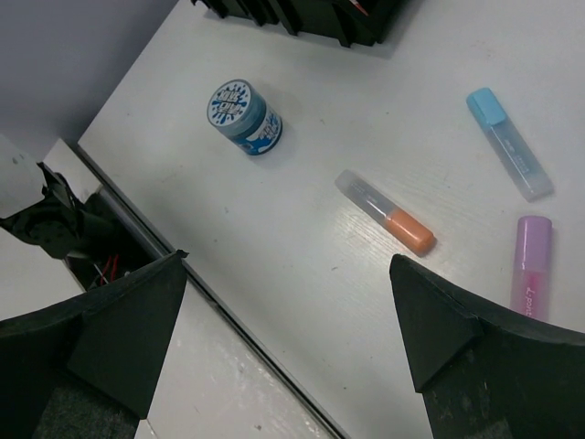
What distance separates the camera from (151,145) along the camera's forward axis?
55.8 cm

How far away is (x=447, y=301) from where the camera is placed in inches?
3.65

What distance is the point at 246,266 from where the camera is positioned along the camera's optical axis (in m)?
0.413

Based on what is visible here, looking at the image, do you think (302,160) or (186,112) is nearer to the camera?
(302,160)

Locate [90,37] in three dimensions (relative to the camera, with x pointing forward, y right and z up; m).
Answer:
(0.628, -0.371, 0.317)

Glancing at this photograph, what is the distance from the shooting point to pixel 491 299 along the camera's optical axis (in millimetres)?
297

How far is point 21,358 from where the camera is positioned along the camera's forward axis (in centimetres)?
6.3

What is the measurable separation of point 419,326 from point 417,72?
1.157 ft

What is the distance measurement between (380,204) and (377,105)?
0.393 feet

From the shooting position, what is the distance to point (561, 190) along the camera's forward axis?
299 millimetres

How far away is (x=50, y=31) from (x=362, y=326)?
0.671 m

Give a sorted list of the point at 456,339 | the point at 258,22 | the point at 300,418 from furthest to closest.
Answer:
the point at 258,22 > the point at 300,418 > the point at 456,339

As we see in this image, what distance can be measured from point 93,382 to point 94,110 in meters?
0.741

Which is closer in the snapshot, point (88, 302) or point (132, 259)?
point (88, 302)

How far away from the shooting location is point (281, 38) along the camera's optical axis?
1.656ft

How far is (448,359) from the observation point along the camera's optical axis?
9.0 centimetres

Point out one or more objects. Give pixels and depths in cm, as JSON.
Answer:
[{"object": "blue tub", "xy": [244, 116], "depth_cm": 39.4}]

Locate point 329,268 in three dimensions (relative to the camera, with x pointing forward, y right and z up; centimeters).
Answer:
(36.8, 3.0, -5.3)
